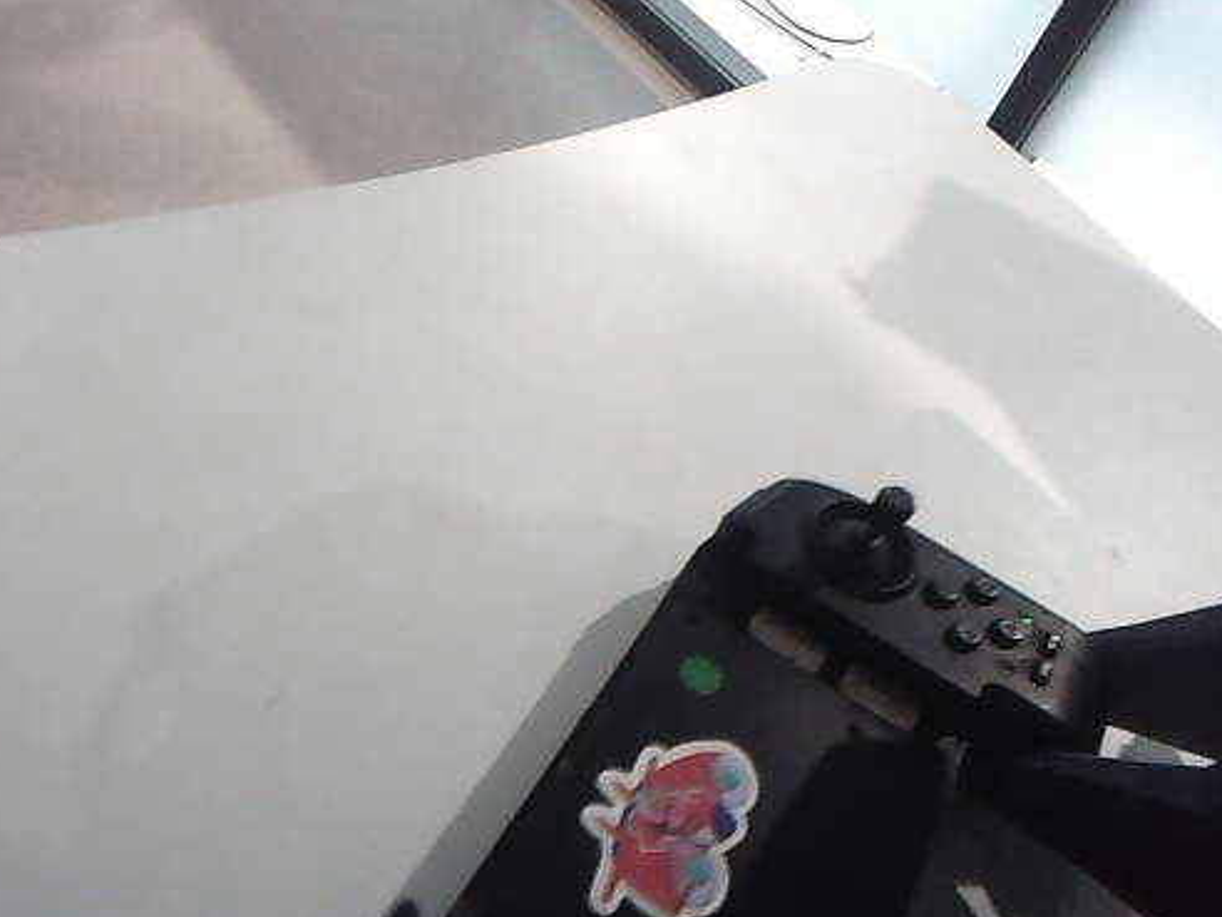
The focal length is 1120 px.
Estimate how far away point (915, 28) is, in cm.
155.8
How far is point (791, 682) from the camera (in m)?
0.281
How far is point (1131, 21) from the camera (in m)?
1.291
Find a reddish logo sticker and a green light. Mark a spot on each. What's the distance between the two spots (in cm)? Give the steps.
Reddish logo sticker: pixel (674, 813), depth ≈ 25.3 cm
Green light: pixel (701, 672), depth ≈ 27.7 cm
Gap in the image plane ≈ 3.0 cm
Depth gap = 27.7 − 25.3 = 2.4 cm
Distance = √(gap in the image plane² + depth gap²) = √(3.0² + 2.4²) = 3.8 cm
